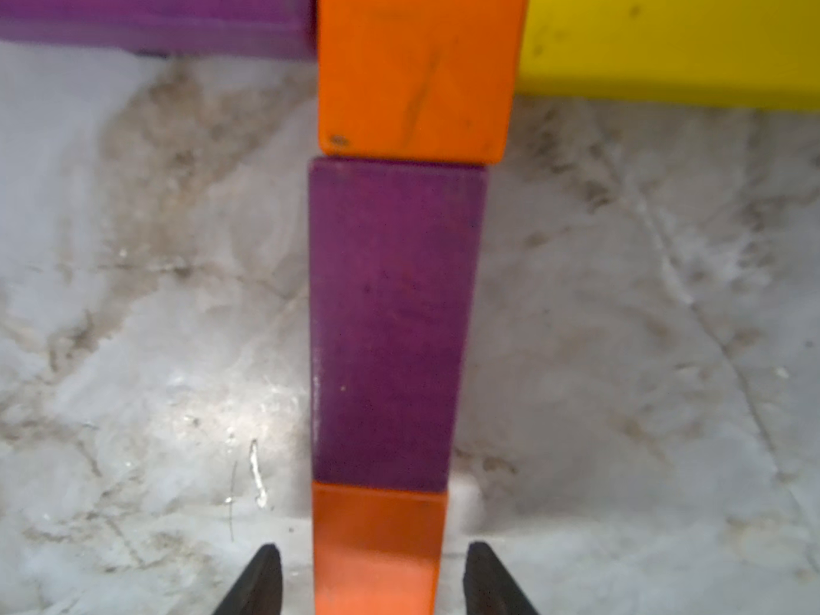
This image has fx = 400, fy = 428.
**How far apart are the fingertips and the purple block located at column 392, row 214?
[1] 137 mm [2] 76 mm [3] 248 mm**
2

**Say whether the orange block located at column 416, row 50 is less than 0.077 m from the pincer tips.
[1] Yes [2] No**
2

